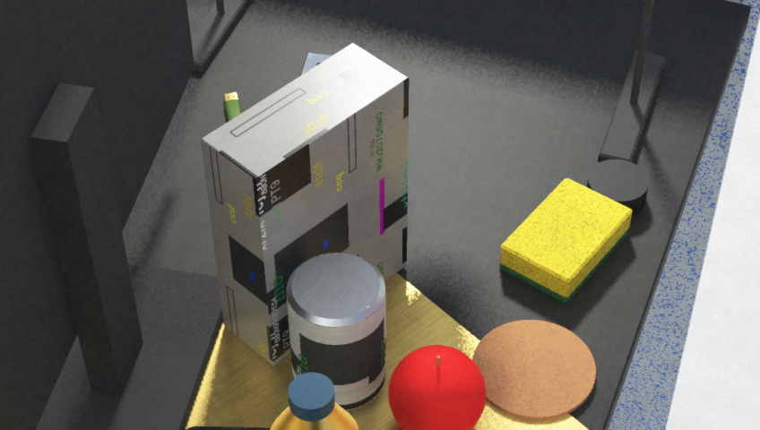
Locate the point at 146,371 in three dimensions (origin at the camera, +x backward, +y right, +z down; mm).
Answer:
(-1149, -185, 124)

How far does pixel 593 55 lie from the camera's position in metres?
1.440

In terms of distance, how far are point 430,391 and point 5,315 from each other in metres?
0.313

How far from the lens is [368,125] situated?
1085mm

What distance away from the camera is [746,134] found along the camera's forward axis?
2.575m

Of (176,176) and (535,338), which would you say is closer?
(535,338)

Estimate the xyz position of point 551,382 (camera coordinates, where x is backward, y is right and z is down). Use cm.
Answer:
(-114.6, 13.6, 13.3)

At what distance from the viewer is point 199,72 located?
142.6 centimetres

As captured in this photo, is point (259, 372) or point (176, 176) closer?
point (259, 372)

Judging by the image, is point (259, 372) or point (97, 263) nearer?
point (97, 263)

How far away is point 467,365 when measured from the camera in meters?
1.084

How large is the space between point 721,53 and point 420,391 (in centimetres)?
56.5

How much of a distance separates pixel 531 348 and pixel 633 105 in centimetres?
31.3

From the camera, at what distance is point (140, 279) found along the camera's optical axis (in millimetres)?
1218

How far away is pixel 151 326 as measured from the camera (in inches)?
46.52

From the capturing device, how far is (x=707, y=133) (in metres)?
1.365

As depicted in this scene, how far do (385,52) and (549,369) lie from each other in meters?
0.427
